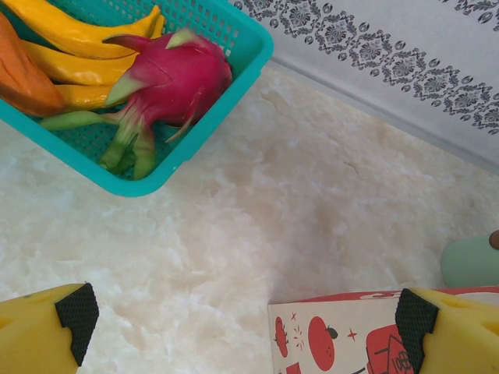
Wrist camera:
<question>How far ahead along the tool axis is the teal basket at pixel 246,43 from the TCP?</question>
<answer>Estimated 34.3 cm.</answer>
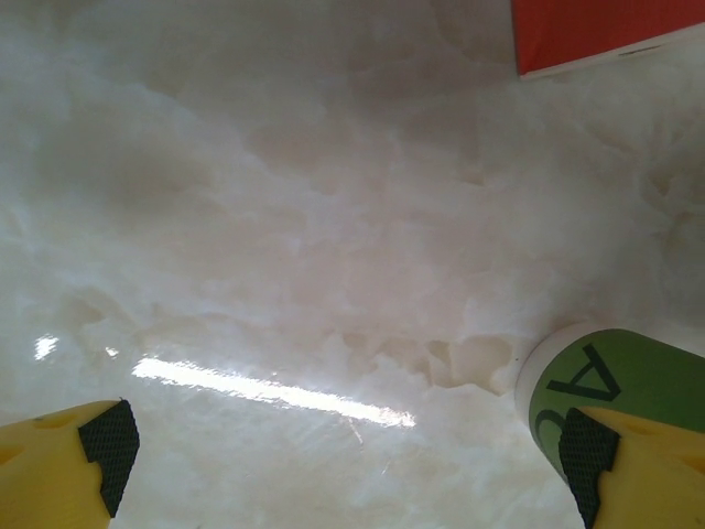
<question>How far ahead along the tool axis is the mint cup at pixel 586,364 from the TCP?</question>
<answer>Estimated 6.4 cm.</answer>
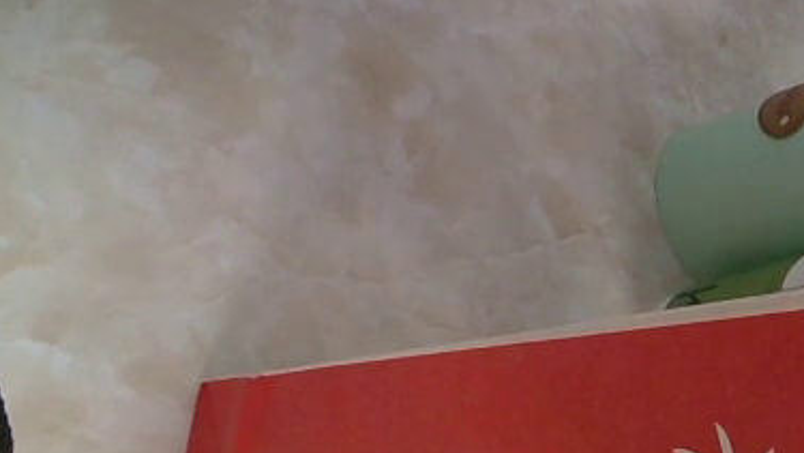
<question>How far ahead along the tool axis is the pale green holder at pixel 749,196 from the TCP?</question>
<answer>Estimated 30.3 cm.</answer>
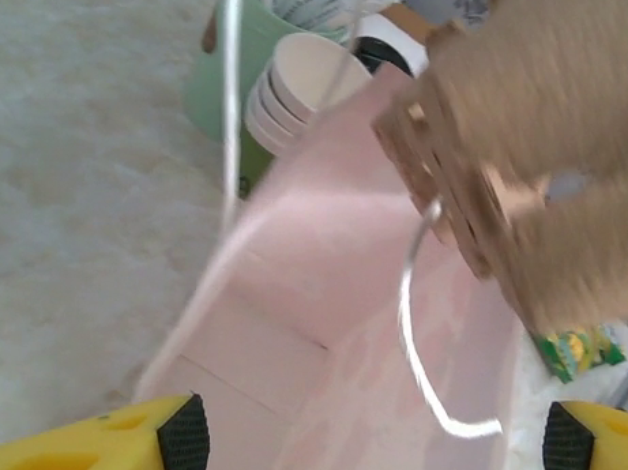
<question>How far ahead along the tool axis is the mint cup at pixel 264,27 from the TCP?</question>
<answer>Estimated 37.8 cm.</answer>
